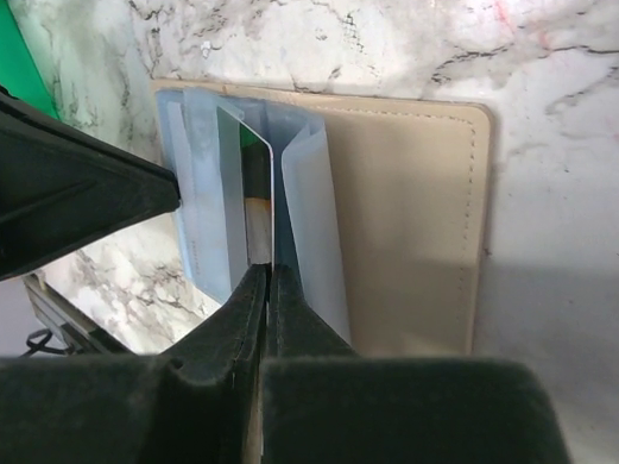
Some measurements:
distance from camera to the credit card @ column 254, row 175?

0.172 m.

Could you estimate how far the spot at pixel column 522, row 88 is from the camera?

0.099 m.

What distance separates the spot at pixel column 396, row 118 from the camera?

0.123 m.

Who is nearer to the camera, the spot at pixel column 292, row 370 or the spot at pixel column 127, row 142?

The spot at pixel column 292, row 370.

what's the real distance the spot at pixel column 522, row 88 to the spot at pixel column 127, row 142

0.213 m.

